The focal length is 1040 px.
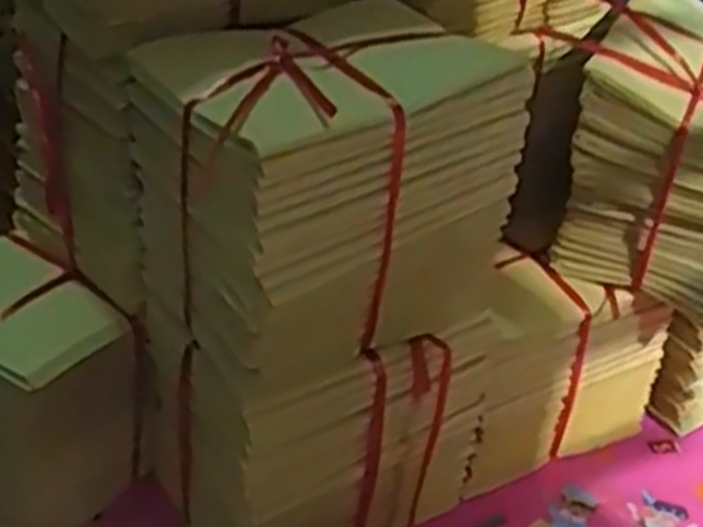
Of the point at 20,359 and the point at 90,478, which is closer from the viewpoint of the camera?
the point at 20,359

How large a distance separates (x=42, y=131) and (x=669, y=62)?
0.364 metres

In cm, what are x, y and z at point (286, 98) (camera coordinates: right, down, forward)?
(-2.9, -7.2, 45.7)

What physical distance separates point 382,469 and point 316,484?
53 mm

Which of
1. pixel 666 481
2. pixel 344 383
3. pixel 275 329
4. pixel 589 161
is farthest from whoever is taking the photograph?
pixel 666 481

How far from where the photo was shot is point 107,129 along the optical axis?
1.779 ft

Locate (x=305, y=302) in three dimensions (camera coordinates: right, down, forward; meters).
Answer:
(-0.021, 0.018, 0.485)

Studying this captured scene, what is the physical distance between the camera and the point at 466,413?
0.620 m

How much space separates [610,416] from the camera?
2.339 feet

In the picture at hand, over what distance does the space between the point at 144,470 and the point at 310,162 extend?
29.9cm

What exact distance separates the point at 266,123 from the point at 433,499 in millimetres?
308

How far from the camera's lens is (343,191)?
0.470 meters

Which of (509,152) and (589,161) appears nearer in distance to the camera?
(509,152)

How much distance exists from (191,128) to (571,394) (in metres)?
0.328

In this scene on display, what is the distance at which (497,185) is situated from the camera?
0.532m

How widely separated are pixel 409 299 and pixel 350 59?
12.6cm

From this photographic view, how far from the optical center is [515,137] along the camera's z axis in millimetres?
520

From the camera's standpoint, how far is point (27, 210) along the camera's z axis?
2.041ft

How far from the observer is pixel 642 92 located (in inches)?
22.50

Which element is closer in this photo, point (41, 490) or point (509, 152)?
point (509, 152)

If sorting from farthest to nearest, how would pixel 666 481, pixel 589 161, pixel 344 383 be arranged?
pixel 666 481, pixel 589 161, pixel 344 383

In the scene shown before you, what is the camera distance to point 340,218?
18.78 inches

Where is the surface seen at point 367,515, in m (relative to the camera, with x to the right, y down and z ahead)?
(0.009, 0.147, 0.609)
